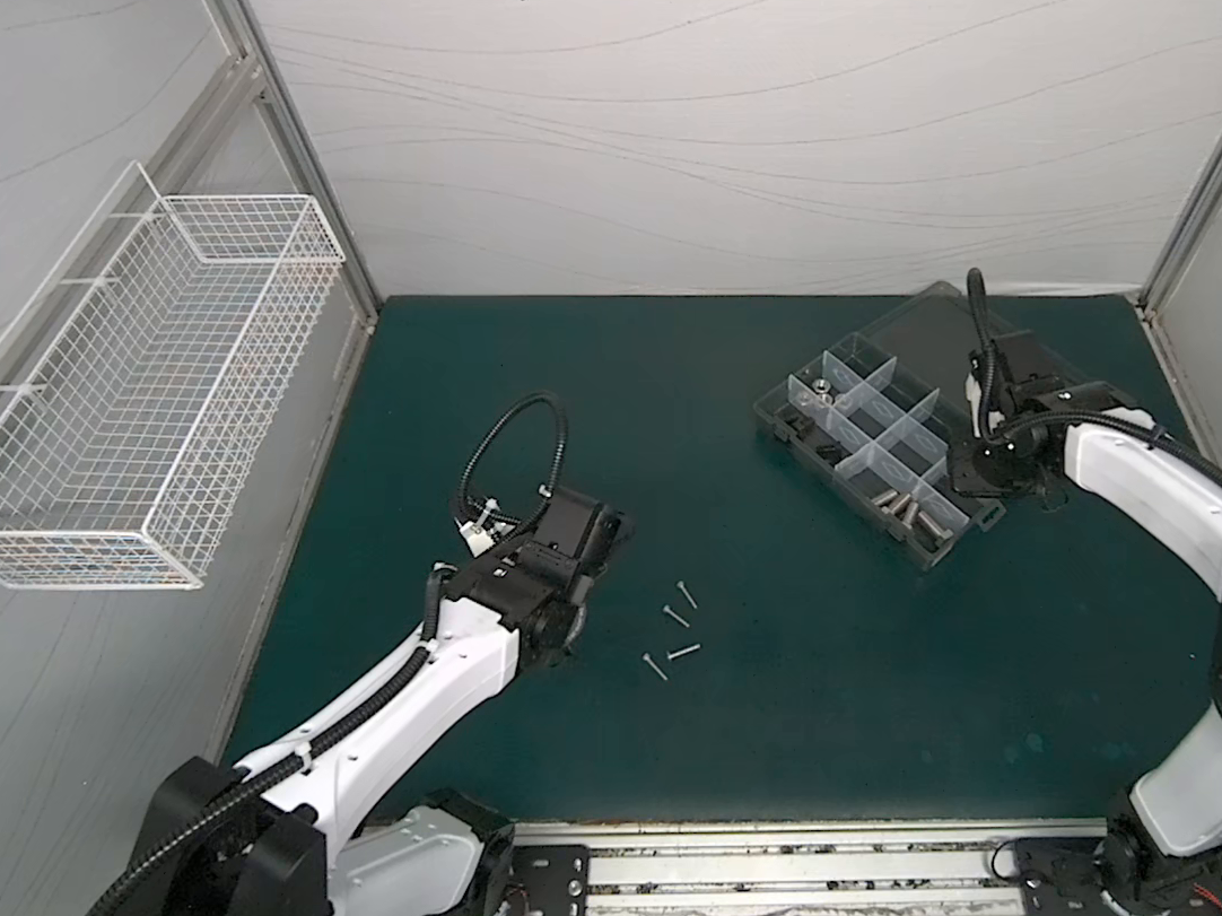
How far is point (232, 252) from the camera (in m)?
0.827
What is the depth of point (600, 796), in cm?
81.4
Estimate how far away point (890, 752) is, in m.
0.834
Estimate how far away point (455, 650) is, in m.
0.541
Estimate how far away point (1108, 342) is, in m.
1.210
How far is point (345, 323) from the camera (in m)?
1.238
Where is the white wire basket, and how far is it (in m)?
(118, 436), 0.697 m
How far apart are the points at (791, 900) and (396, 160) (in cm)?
96.6
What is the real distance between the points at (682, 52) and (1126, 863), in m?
0.912
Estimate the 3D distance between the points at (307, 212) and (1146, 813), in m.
0.881
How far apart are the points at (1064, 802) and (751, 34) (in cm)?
87.6
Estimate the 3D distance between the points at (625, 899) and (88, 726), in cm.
48.9
